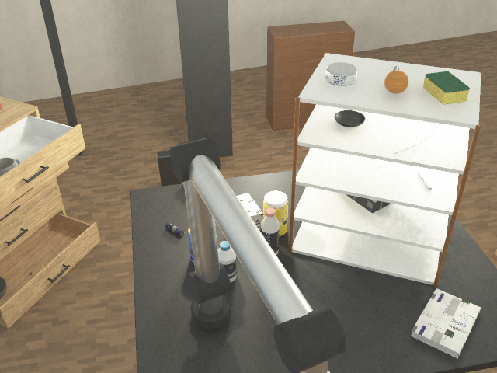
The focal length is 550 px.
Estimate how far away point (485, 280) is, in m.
1.633
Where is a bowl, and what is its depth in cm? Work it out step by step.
Position in the image: (349, 118)
Edges: (335, 118), (365, 118)
Span in pixels = 365 − 335 = 30 px
True span ≈ 8.6 cm
Depth = focal length × true span ÷ span in pixels = 550 × 8.6 ÷ 30 = 157.7 cm
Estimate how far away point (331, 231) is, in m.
1.803
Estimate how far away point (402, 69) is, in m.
1.559
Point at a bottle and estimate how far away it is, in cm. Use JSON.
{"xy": [271, 229], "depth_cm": 165.6}
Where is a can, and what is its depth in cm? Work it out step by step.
Position in the image: (341, 74)
Edges: (326, 72), (356, 75)
Span in pixels = √((356 − 326)² + (75 − 72)²) = 30 px
True span ≈ 8.1 cm
Depth = focal length × true span ÷ span in pixels = 550 × 8.1 ÷ 30 = 148.5 cm
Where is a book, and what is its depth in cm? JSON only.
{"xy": [446, 322], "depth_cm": 147.7}
